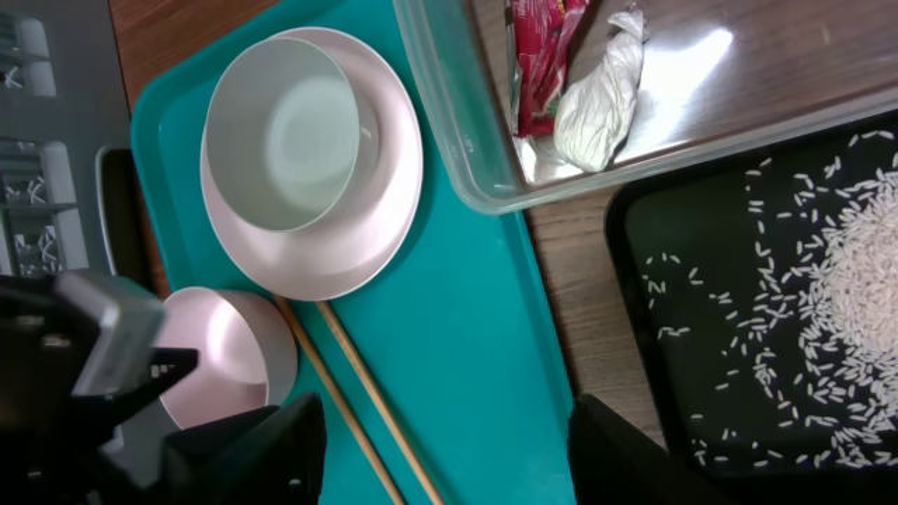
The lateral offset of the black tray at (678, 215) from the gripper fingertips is 12.8 cm right.
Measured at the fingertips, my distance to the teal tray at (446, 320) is 21.3 cm.
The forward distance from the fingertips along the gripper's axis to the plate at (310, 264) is 22.8 cm.
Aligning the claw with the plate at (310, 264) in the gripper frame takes 10.0 cm left and 7.7 cm down.
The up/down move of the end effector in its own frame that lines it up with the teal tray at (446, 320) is 9.9 cm down.
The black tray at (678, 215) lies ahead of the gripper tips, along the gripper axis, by 16.6 cm.
